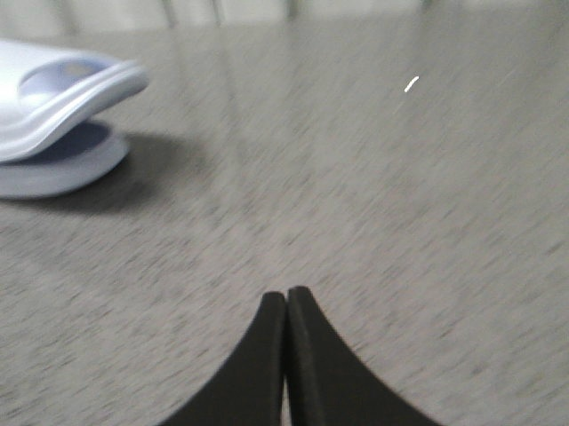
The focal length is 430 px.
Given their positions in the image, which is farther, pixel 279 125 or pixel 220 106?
pixel 220 106

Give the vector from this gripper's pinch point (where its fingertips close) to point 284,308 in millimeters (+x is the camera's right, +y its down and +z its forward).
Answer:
(-1, -8, -16)

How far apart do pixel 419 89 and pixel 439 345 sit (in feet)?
0.846

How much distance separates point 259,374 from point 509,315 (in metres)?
0.151

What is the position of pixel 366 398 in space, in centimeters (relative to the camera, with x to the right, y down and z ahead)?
(1.2, 3.0, 6.7)

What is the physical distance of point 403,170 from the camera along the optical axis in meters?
0.283

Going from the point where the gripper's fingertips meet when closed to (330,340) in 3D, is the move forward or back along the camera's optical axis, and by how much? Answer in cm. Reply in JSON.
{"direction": "back", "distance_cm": 3.1}

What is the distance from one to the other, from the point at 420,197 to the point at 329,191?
55mm

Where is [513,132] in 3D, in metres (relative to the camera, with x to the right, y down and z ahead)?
(0.156, -0.049, 0.303)

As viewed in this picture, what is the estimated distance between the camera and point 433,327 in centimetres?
18.7

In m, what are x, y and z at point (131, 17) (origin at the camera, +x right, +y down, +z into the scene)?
(-0.223, -0.265, 0.623)

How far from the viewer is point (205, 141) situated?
0.349 meters

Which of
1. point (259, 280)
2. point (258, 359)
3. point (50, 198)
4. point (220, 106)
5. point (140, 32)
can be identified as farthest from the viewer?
point (140, 32)

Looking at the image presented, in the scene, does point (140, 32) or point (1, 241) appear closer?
point (1, 241)

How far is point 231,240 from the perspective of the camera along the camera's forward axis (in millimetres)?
247

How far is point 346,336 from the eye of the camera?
0.616 feet

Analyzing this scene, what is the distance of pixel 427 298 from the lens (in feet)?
0.652

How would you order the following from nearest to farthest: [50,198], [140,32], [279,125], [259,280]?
1. [259,280]
2. [50,198]
3. [279,125]
4. [140,32]

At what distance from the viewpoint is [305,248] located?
0.234m

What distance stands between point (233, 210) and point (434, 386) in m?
0.152

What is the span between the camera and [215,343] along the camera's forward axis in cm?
19.3

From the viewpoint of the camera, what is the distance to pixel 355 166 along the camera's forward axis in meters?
0.294

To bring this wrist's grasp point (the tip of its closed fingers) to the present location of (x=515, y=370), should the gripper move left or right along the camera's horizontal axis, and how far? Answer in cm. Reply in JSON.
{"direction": "right", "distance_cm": 8.6}

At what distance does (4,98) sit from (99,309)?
4.89 inches

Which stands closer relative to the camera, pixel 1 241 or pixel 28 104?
pixel 28 104

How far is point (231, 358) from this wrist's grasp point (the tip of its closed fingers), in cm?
3.8

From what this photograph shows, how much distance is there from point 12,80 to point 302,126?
0.197m
